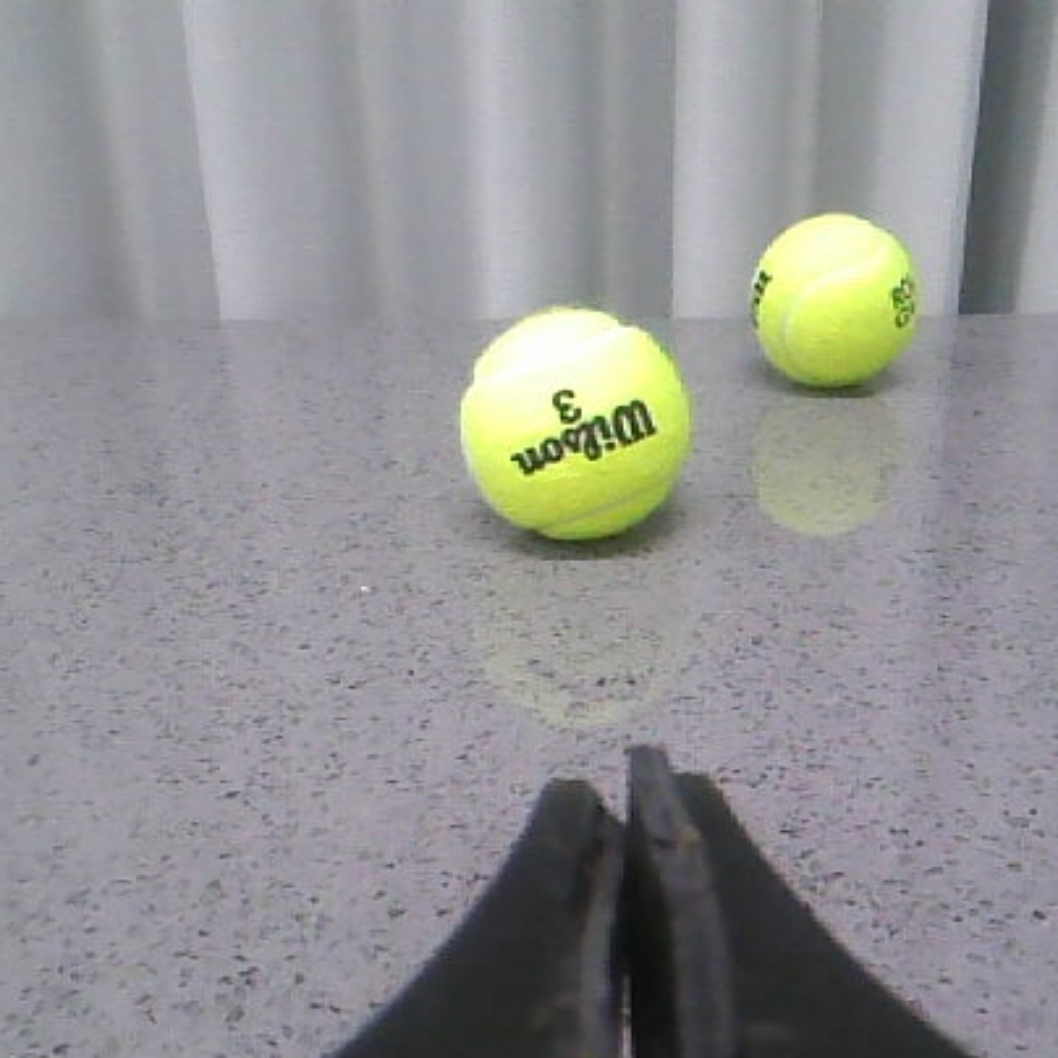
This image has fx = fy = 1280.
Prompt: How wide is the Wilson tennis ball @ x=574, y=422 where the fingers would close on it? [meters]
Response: Somewhere near 0.069 m.

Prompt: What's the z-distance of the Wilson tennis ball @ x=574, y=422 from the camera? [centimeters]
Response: It's about 35.9 cm away.

